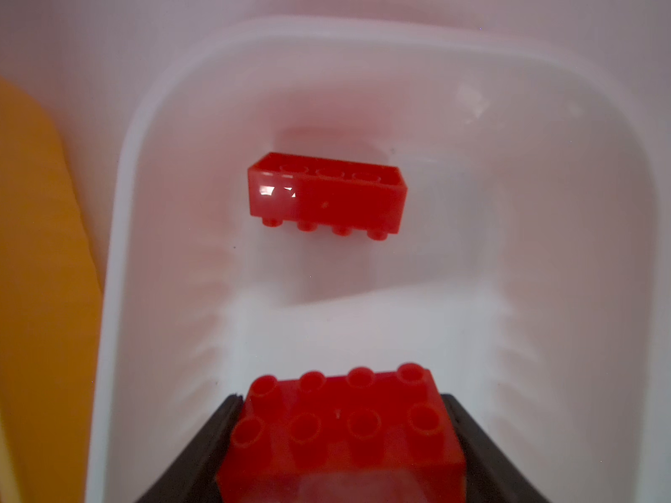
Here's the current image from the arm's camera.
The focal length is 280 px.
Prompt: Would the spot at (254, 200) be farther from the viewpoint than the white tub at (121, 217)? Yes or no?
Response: Yes

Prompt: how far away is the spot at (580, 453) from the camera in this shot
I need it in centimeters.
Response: Maybe 9.4 centimeters.

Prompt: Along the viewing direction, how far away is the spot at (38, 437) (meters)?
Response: Around 0.094 meters.

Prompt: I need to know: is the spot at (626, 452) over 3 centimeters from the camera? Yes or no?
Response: Yes

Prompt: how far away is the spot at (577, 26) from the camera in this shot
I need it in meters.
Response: The camera is 0.144 meters from the spot at (577, 26).

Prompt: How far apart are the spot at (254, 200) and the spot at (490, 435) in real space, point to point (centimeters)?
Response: 15.2 centimeters or so.

